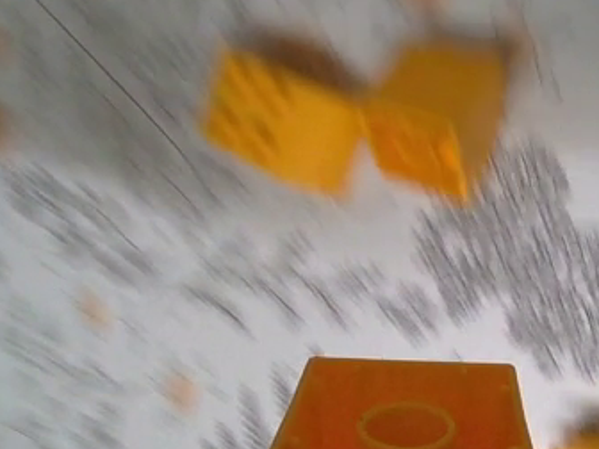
**which is nearer, the fern-printed table cover at <81, 289> or the yellow-orange brick at <400, 437>**
the yellow-orange brick

**Give an estimate of the distance between the fern-printed table cover at <81, 289> and the yellow-orange brick at <400, 437>. Use centimetres.**
25.2 cm

**Please tell me the depth of pixel <346, 95> as seen from the camera. Use centimetres.**
23.1 cm

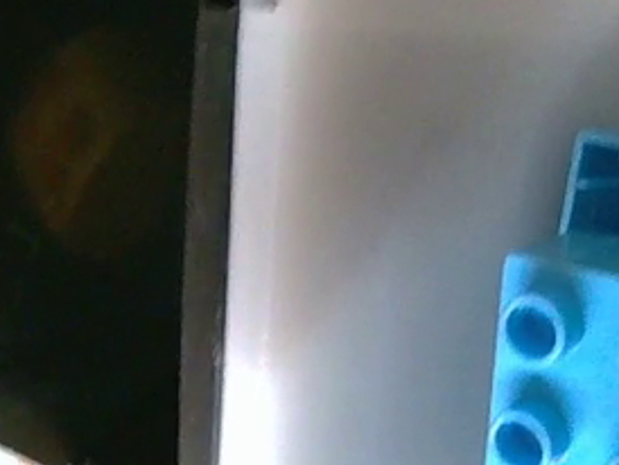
**which is nearer, pixel <172, 86> or pixel <452, 387>**
pixel <452, 387>

**Give an estimate of the distance between the white container at <452, 80> and pixel <172, 86>. Use centimetres.**
12.8 cm

**Please tell me the depth of the white container at <452, 80> as seen from the camera. Use centimetres.**
11.4 cm

